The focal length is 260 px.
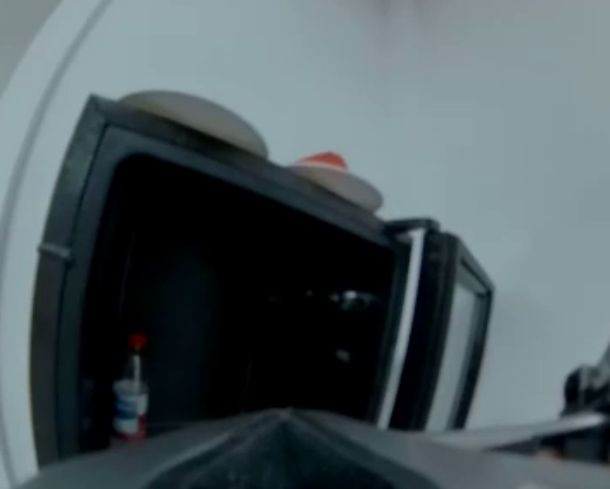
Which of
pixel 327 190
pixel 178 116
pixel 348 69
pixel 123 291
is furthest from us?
pixel 348 69

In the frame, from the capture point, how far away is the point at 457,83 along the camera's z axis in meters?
0.756

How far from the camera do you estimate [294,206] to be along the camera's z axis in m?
0.233

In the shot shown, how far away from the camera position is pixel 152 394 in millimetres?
381

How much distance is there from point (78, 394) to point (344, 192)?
0.942 ft

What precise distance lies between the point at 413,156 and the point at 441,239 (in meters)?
0.620

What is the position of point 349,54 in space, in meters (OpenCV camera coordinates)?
(0.171, -0.701, 0.867)

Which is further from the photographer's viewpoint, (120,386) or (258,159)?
(120,386)

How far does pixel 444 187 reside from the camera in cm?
72.2

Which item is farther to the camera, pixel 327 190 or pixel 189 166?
pixel 327 190

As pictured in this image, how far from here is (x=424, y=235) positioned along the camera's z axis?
0.326 meters

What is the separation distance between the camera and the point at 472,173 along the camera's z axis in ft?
2.185

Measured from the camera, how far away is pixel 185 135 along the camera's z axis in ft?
0.580

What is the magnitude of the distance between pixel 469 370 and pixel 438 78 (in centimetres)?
93.0

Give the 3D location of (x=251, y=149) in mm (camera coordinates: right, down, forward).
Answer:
(-44, -81, 215)

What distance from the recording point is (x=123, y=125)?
0.492 feet

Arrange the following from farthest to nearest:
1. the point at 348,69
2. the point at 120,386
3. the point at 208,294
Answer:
the point at 348,69, the point at 208,294, the point at 120,386

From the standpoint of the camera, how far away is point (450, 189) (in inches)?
27.86

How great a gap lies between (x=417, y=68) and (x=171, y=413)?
131.9 cm

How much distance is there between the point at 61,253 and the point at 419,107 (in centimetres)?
103.5

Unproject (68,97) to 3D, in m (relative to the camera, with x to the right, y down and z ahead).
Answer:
(-0.475, -0.327, 0.390)

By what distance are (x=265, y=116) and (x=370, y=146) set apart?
0.387m

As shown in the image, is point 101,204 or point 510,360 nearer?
point 101,204
